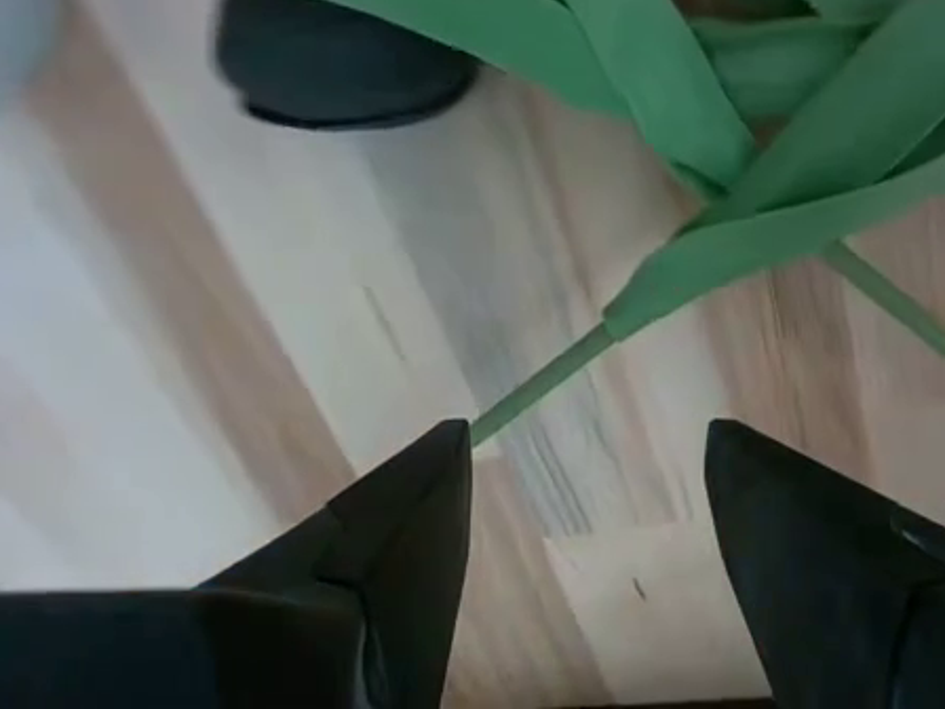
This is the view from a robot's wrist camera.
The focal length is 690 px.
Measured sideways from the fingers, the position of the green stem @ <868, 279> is 6.0 centimetres right.
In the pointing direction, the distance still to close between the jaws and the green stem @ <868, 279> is 3.8 centimetres.
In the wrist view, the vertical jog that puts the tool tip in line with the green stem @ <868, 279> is 1.9 centimetres up.
